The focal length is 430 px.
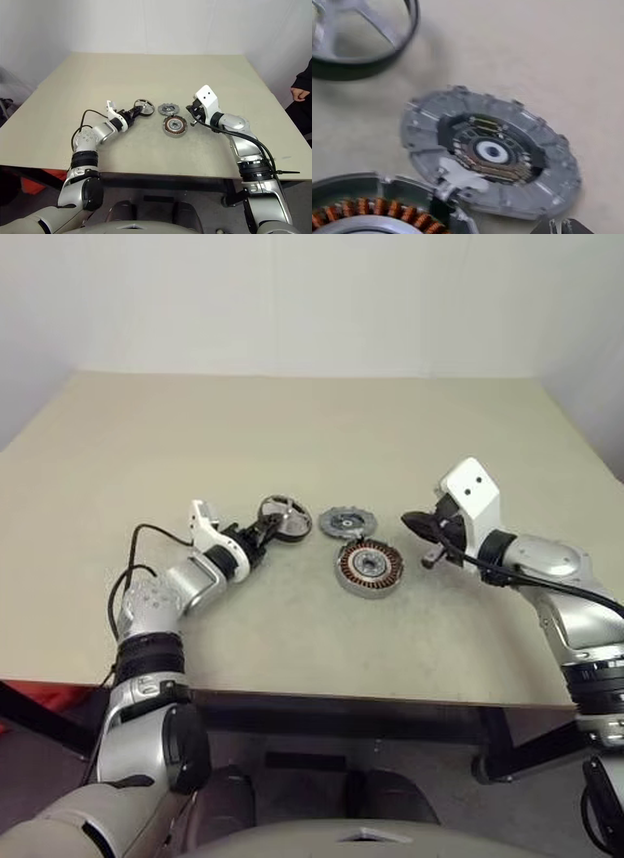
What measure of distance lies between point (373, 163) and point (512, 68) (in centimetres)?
10.1

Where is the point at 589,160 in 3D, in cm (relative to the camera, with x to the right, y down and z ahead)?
(5.9, 2.1, 20.2)

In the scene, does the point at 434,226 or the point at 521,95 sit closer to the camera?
the point at 434,226

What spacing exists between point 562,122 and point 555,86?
0.098ft

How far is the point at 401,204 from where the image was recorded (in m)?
0.154

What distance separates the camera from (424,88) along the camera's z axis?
0.219 metres

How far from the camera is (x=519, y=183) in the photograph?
6.83 inches

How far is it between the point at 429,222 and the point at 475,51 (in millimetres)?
125

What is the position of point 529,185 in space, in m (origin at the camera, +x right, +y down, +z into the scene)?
(0.025, 0.028, 0.171)

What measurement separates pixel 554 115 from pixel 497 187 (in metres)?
0.073

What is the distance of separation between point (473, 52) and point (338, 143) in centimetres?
9.7

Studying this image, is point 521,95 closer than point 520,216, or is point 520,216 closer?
point 520,216

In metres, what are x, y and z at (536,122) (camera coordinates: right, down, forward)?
(0.035, 0.003, 0.212)

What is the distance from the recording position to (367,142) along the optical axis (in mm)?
188

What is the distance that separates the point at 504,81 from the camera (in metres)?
0.233

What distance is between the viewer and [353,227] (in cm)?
14.2

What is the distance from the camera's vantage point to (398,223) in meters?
0.146

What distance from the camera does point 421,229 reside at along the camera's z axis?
14.7 centimetres

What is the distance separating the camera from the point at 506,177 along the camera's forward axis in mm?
176

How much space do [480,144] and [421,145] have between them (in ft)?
0.101
